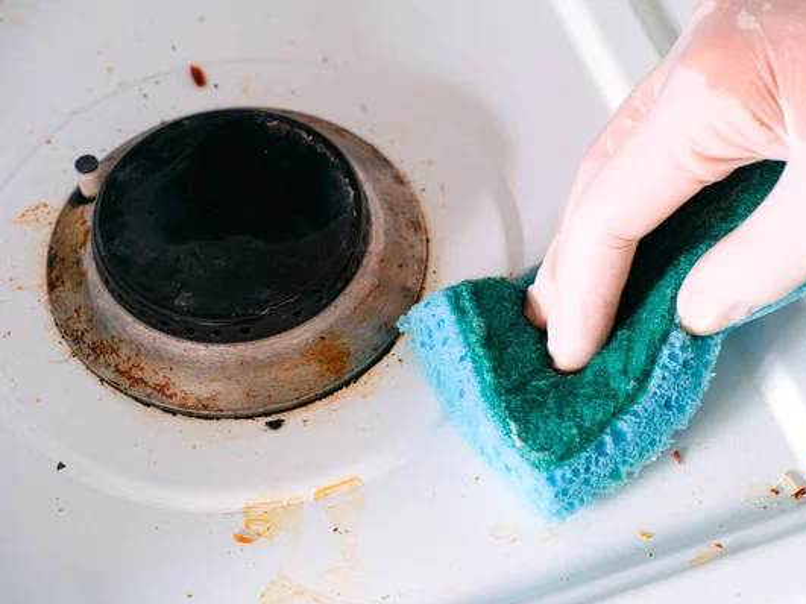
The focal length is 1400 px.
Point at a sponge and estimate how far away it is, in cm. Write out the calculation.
Position in the image: (600, 396)
Edges: (469, 442), (782, 166)
Size in the image = √((782 - 469)² + (442 - 166)²) = 417 px
Physical size ≈ 10.5 cm
Depth = focal length · physical size / size in the image = 1400 · 10.5 / 417 = 35.3 cm
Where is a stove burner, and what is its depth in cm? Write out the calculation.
Position in the image: (236, 261)
Edges: (50, 292), (424, 234)
Size in the image = √((424 - 50)² + (292 - 234)²) = 378 px
Physical size ≈ 10.1 cm
Depth = focal length · physical size / size in the image = 1400 · 10.1 / 378 = 37.4 cm
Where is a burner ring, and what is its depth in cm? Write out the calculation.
Position in the image: (257, 358)
Edges: (72, 346), (424, 267)
Size in the image = √((424 - 72)² + (346 - 267)²) = 361 px
Physical size ≈ 9.7 cm
Depth = focal length · physical size / size in the image = 1400 · 9.7 / 361 = 37.6 cm
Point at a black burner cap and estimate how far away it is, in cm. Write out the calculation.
Position in the image: (229, 225)
Edges: (93, 243), (366, 207)
Size in the image = √((366 - 93)² + (243 - 207)²) = 275 px
Physical size ≈ 7.3 cm
Depth = focal length · physical size / size in the image = 1400 · 7.3 / 275 = 37.2 cm
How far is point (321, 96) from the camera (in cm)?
42.4
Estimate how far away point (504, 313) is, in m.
0.367
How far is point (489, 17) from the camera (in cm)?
42.9
